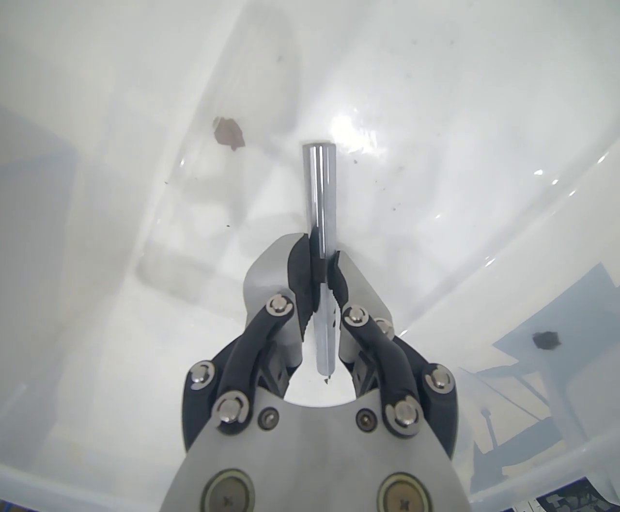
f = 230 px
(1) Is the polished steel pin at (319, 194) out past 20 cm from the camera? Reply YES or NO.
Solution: NO
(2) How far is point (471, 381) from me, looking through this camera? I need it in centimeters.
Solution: The z-distance from the camera to point (471, 381) is 21.1 cm.
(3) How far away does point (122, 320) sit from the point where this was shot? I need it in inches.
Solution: Seen from the camera, point (122, 320) lies at a depth of 5.7 in.
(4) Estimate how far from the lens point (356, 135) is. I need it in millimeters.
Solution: Along the camera's viewing axis, point (356, 135) is 104 mm out.
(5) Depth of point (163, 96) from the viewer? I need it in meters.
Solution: The range from the camera to point (163, 96) is 0.090 m.
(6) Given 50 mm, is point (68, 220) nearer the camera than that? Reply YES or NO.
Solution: NO
